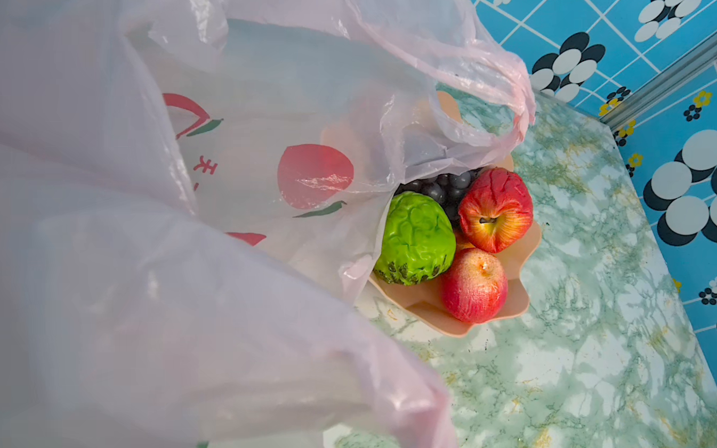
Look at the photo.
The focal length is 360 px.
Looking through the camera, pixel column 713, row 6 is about 54.9 centimeters away.
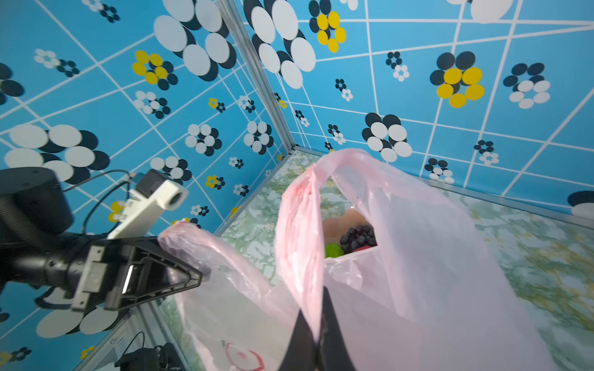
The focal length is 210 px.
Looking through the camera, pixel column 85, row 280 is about 21.0 centimeters away.
